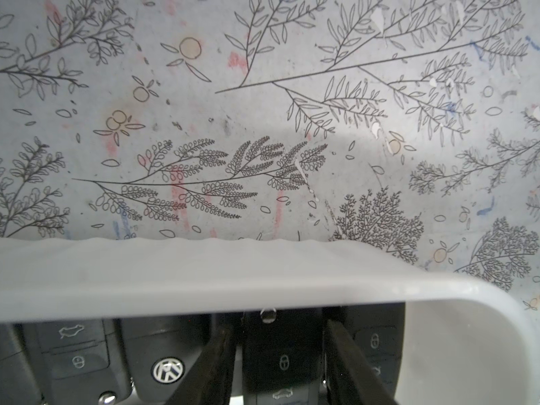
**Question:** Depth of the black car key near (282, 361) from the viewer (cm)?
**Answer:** 8.8 centimeters

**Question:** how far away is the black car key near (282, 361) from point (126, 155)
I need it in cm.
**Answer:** 10.4 centimeters

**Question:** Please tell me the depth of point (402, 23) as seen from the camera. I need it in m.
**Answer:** 0.109 meters

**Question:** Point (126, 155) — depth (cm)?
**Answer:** 10.1 centimeters

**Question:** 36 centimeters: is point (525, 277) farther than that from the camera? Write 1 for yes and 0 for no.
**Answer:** 0

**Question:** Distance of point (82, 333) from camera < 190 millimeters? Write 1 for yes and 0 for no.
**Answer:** 1

